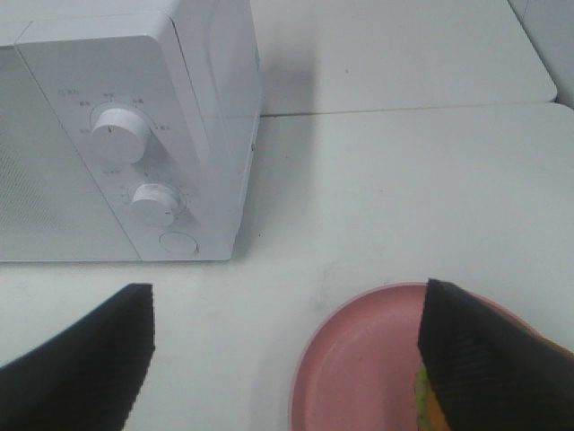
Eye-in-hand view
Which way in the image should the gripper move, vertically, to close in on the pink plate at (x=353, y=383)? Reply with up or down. Down.
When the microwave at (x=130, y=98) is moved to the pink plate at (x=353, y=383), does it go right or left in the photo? Right.
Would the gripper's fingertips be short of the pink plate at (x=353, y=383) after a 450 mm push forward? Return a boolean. False
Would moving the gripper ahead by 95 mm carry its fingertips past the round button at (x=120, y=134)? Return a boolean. False
